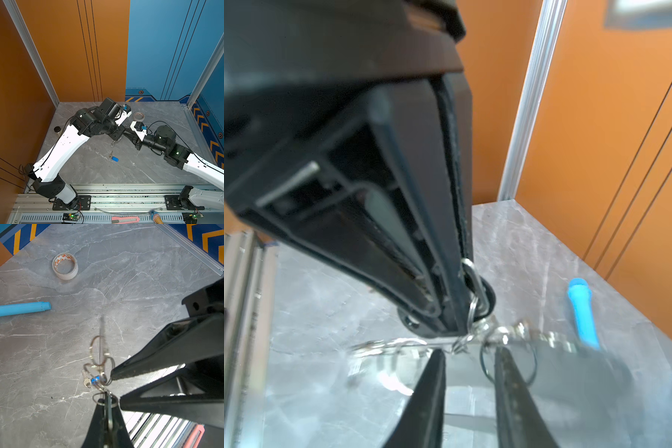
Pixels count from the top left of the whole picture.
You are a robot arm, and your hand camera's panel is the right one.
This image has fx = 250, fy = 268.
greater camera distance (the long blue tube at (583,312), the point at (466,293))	The long blue tube at (583,312)
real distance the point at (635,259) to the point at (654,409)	0.27 m
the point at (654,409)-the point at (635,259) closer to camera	The point at (654,409)
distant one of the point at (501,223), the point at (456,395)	The point at (501,223)
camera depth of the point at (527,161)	0.81 m
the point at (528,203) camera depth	0.83 m
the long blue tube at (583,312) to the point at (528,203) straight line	0.42 m
